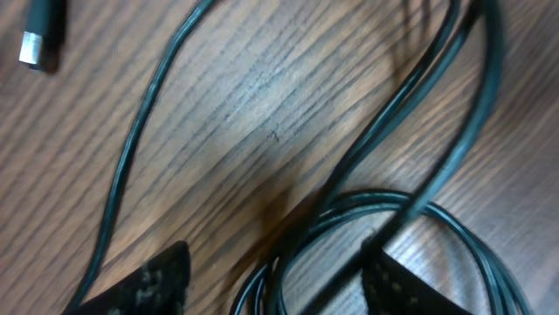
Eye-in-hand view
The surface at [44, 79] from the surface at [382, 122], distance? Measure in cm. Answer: 16.3
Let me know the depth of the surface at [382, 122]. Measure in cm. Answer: 13.9
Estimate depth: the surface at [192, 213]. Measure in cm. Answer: 13.7
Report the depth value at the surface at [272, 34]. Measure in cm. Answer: 13.6
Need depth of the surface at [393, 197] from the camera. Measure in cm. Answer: 13.8
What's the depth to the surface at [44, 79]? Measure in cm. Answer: 13.4
